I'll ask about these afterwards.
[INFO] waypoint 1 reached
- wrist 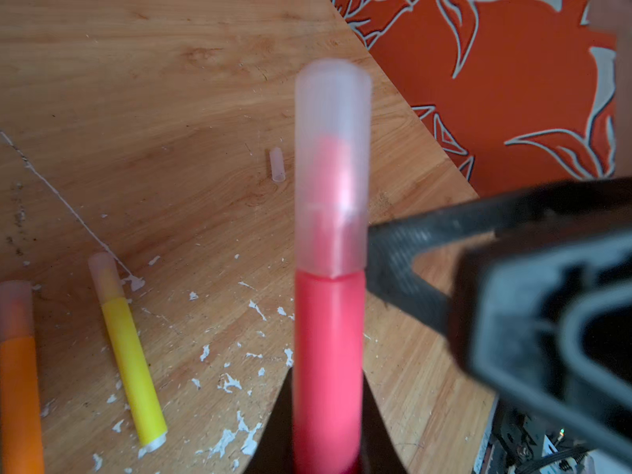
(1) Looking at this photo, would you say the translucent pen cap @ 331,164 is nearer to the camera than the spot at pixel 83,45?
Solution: Yes.
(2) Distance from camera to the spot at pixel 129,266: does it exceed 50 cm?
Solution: No.
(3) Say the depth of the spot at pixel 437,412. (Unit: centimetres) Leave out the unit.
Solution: 29.9
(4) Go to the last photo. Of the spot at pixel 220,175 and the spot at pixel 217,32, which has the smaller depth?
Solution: spot at pixel 220,175
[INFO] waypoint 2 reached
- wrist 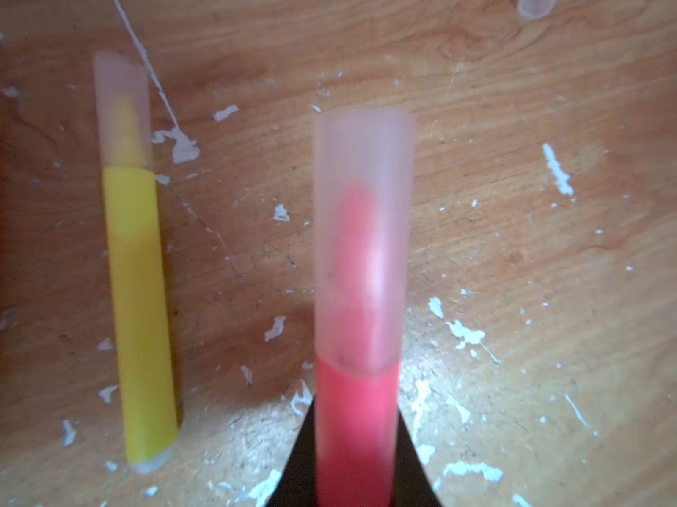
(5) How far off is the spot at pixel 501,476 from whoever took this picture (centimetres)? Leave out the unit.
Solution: 14.1
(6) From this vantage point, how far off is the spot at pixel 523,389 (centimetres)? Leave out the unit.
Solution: 14.2
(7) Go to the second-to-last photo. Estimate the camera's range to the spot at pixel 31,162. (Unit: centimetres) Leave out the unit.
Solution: 21.6
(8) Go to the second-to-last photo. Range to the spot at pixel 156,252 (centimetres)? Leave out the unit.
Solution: 23.3
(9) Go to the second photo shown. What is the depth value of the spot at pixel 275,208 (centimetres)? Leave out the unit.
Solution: 11.9
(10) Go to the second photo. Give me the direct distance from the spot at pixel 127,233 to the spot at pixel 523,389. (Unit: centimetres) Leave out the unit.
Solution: 18.4
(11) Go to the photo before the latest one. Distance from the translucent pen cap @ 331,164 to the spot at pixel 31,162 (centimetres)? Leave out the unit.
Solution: 28.9
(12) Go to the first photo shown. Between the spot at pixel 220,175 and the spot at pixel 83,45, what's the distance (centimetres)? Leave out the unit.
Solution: 18.3
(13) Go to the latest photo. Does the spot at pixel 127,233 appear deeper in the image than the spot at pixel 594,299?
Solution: No.
